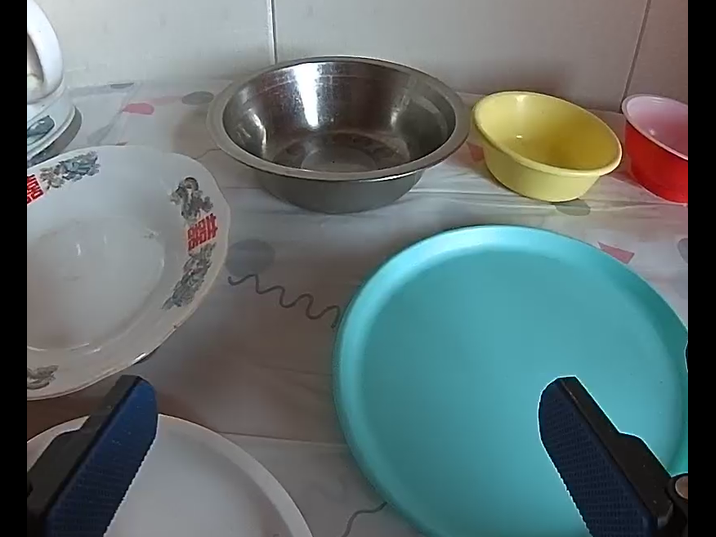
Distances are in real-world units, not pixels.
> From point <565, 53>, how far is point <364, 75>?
0.241 m.
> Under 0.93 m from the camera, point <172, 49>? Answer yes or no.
Yes.
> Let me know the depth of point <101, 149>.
0.315 m.
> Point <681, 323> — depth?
0.253 m.
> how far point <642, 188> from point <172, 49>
0.454 m.
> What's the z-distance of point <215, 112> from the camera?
0.320 m.
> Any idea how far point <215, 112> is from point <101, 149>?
0.088 m.
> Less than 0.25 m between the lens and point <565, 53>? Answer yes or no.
No.
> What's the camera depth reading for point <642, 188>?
0.367 m.
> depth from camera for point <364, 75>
0.382 m.
